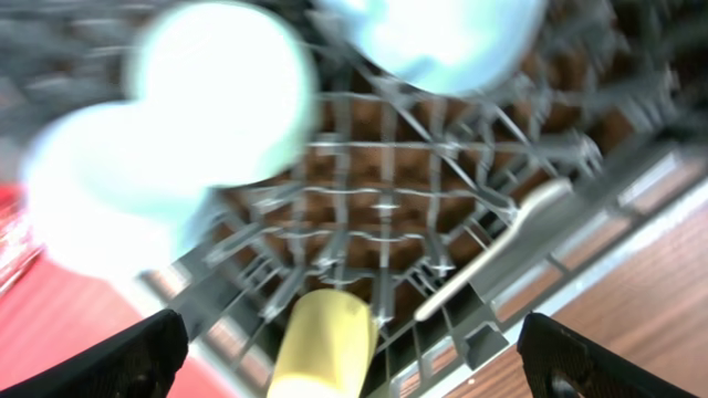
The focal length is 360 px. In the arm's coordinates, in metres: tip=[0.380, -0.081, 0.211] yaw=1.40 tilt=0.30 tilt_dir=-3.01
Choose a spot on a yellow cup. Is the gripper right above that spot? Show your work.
Yellow cup: at (328, 347)
Spot straight below the gripper: (374, 205)
Error right in the image ≈ -0.029 m
Error up in the image ≈ -0.087 m
Image right, in the arm's axes = (cos(yaw), sin(yaw)) = (cos(1.40), sin(1.40)) = (0.170, 0.985)
Image up, in the arm's axes = (-sin(yaw), cos(yaw)) = (-0.985, 0.170)
Move = error right × image right + error up × image up = -0.029 × (0.170, 0.985) + (-0.087) × (-0.985, 0.170) = (0.081, -0.043) m
Goal = tip + move = (0.380, -0.081) + (0.081, -0.043) = (0.461, -0.124) m
Distance to move = √(0.081² + (-0.043)²) = 0.092 m
Lined up (within 0.02 m)? 0.092 ≥ 0.02, so no
